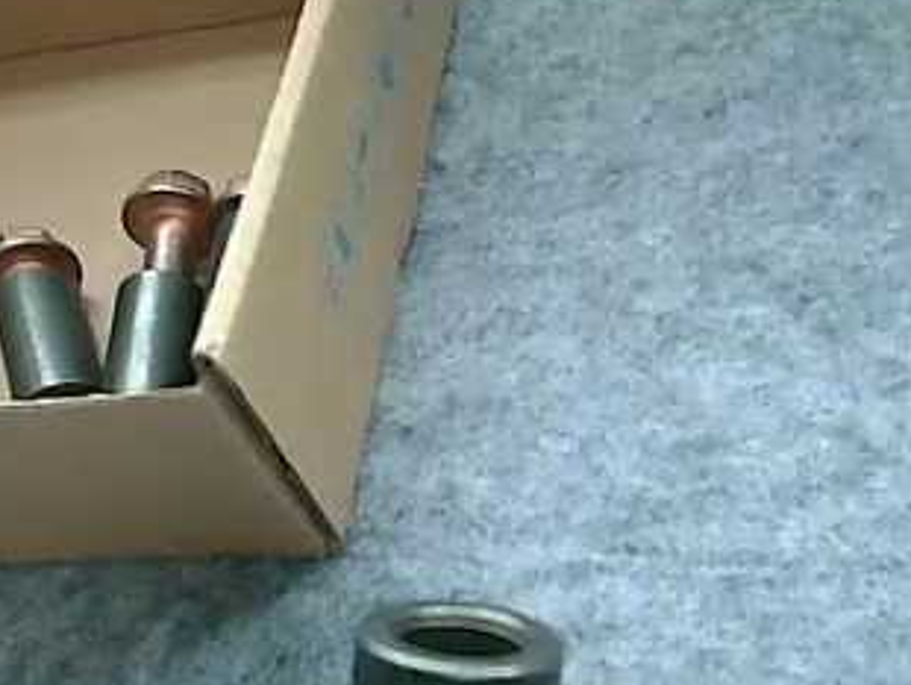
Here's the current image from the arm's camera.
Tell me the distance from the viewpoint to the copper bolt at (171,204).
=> The depth is 10.4 inches.
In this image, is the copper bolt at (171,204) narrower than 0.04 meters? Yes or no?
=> Yes.
